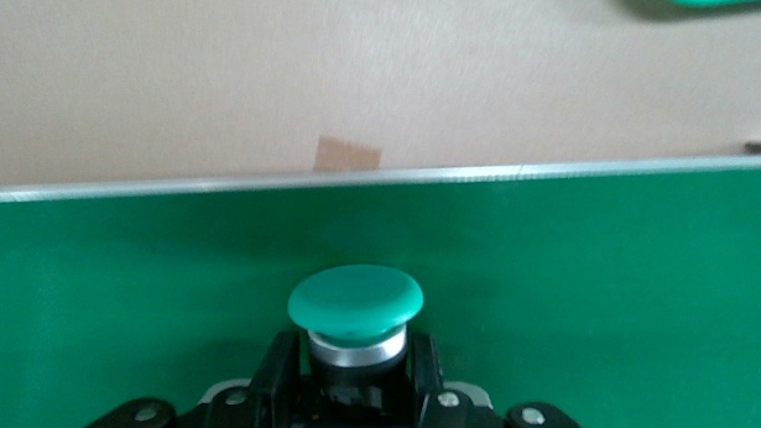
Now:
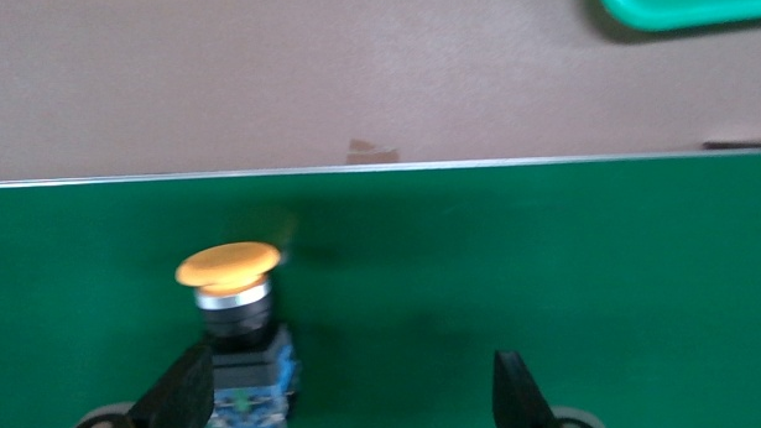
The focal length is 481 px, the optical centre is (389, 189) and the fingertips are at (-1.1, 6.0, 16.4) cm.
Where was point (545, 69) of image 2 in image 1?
[559, 52]
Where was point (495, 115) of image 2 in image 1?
[498, 108]
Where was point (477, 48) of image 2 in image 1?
[477, 25]
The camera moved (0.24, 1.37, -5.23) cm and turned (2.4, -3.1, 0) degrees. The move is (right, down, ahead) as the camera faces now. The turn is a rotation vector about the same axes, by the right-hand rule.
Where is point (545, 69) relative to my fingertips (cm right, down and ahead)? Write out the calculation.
In image 1: (559, 52)
Lens distortion: small
Corrected for the turn = (559, 52) rotated by (-2.4, 3.1, 0) degrees = (587, 71)
Disparity in x = 587 - 545 = 42 px
Pixels from centre = 587 - 389 = 198 px
Depth = (focal length * move right - pixels from centre * move ahead) / disparity = (481 * 0.24 - 198 * (-5.23)) / 42 = (115.44 - (-1035.54)) / 42 = 1150.98 / 42 = 27.4 cm
Right of the camera = (x - centre x) * depth / focal length = (545 - 389) * 27.4 / 481 = 8.9 cm
Down from the camera = (y - centre y) * depth / focal length = (69 - 189) * 27.4 / 481 = -6.8 cm
Offset = (right, down, depth) - fingertips = (8.9, -6.8, 27.4) - (-1.1, 6.0, 16.4) = (10.0, -12.8, 11.0) cm
Between the fingers? no
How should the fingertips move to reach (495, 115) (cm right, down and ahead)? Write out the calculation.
In image 1: (498, 108)
Lens distortion: small
Corrected for the turn = (498, 108) rotated by (-2.4, 3.1, 0) degrees = (525, 128)
Disparity in x = 525 - 495 = 30 px
Pixels from centre = 525 - 389 = 136 px
Depth = (focal length * move right - pixels from centre * move ahead) / disparity = (481 * 0.24 - 136 * (-5.23)) / 30 = (115.44 - (-711.28)) / 30 = 826.72 / 30 = 27.6 cm
Right of the camera = (x - centre x) * depth / focal length = (495 - 389) * 27.6 / 481 = 6.1 cm
Down from the camera = (y - centre y) * depth / focal length = (115 - 189) * 27.6 / 481 = -4.2 cm
Offset = (right, down, depth) - fingertips = (6.1, -4.2, 27.6) - (-1.1, 6.0, 16.4) = (7.2, -10.2, 11.2) cm
Between the fingers? no
